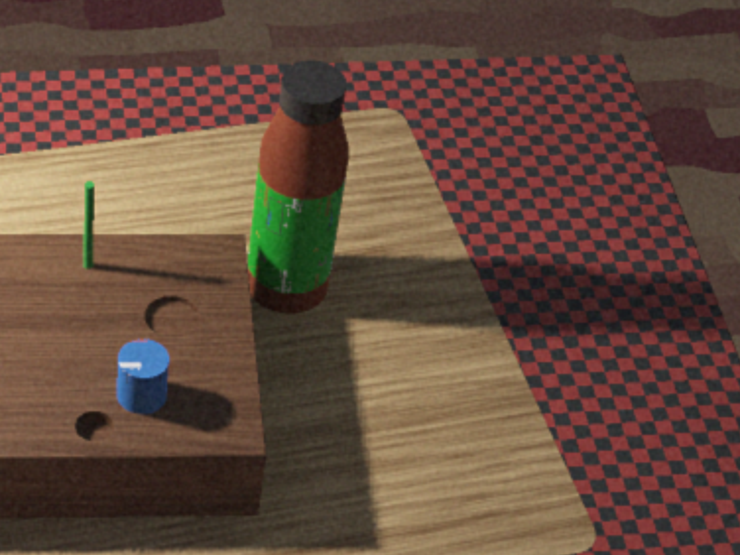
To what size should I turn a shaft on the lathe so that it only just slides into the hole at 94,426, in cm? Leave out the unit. 1.8
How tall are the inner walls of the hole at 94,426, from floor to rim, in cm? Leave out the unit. 0.7
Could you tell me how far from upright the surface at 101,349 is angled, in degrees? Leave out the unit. 90
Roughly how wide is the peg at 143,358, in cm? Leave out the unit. 2.3
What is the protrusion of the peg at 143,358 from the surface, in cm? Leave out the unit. 2.5
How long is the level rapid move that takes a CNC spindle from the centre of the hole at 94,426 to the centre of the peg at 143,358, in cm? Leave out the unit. 2.8
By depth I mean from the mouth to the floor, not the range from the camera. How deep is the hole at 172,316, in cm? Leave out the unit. 0.4
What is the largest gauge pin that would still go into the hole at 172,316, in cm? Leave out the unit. 2.6
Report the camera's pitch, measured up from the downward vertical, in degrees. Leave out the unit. 44
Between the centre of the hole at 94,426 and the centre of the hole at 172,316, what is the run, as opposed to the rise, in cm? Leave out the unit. 7.6
